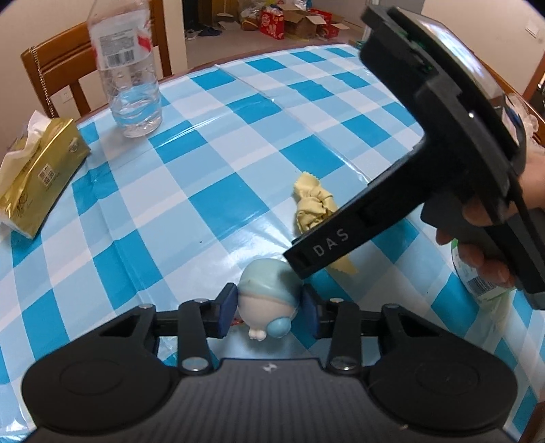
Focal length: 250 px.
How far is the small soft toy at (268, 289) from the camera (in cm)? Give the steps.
Real size ≈ 5.1 cm
Edges: (260, 341), (274, 259)
Apparent size = √((274 − 260)² + (341 − 259)²) = 83 px
Distance = focal length × real size / apparent size = 250 × 5.1 / 83 = 15.4 cm
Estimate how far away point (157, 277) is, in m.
0.194
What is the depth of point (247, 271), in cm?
15.4
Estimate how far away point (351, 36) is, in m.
2.762
